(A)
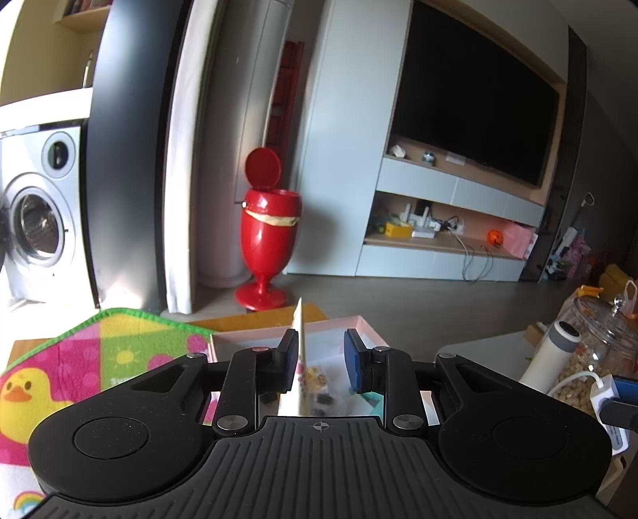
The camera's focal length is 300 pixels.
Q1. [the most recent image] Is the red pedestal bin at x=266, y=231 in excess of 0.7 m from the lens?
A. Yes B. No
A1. A. Yes

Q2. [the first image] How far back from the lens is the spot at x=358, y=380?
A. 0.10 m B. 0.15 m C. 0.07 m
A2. A. 0.10 m

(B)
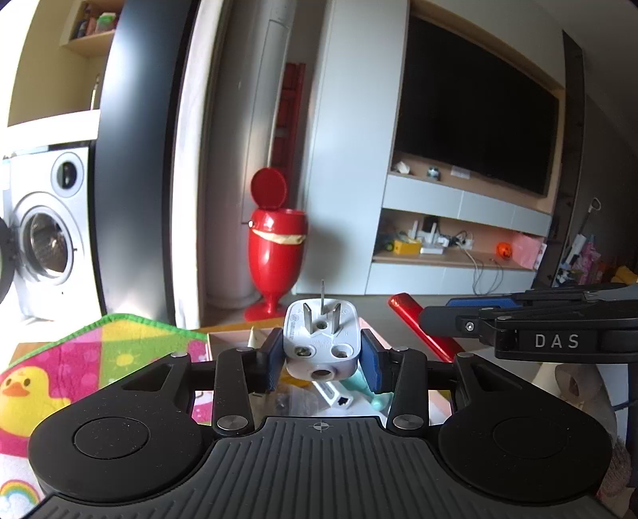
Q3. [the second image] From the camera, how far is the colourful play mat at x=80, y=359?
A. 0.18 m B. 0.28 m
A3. B. 0.28 m

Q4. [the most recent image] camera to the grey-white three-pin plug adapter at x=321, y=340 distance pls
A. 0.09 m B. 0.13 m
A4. B. 0.13 m

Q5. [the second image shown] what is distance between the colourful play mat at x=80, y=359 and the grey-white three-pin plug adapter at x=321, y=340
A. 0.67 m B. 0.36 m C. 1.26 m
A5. B. 0.36 m

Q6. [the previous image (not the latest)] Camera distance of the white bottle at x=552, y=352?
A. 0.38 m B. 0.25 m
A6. A. 0.38 m

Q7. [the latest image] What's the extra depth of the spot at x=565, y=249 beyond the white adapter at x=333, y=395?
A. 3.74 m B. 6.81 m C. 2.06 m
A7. C. 2.06 m

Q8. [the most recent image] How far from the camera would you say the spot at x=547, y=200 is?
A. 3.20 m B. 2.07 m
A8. B. 2.07 m

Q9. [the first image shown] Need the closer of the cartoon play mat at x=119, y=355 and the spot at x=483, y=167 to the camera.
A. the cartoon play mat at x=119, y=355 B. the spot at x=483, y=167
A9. A. the cartoon play mat at x=119, y=355

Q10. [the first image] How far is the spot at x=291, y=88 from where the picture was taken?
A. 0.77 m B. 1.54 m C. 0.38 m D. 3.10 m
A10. B. 1.54 m

